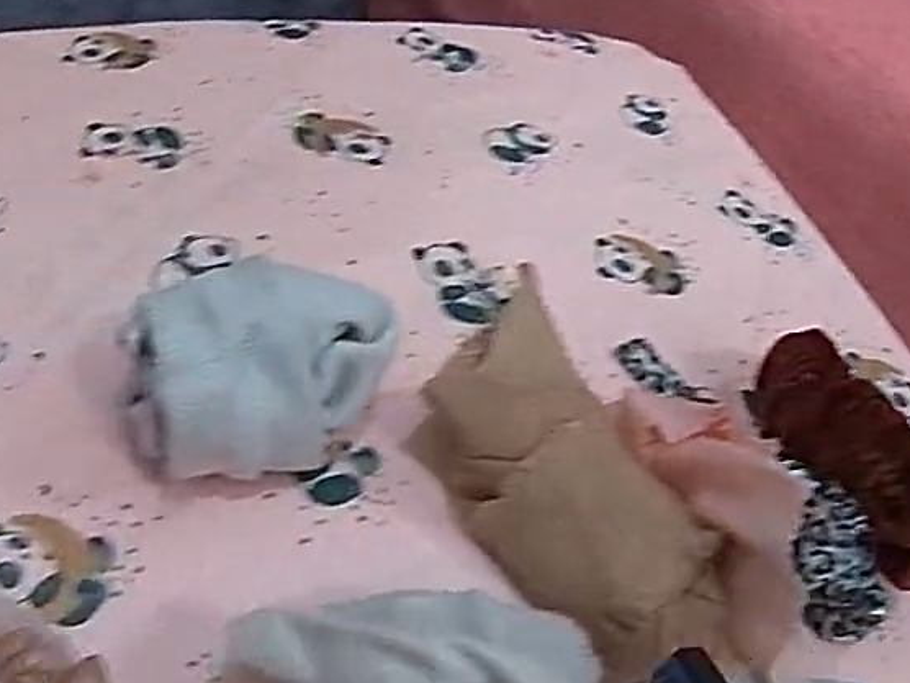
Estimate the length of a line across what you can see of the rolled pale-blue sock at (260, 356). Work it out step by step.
Physical size ≈ 5.4 cm
Endpoints: (260, 256), (260, 479)
Size in pixels = 479 - 256 = 223 px
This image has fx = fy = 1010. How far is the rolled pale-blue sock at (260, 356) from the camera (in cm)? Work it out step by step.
Distance = focal length × physical size / size in pixels = 1010 × 5.4 / 223 = 24.5 cm
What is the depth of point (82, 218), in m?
0.30
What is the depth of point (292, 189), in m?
0.33
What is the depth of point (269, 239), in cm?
31.3
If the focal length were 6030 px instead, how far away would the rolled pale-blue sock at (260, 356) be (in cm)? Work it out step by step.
Distance = focal length × physical size / size in pixels = 6030 × 5.4 / 223 = 146.0 cm
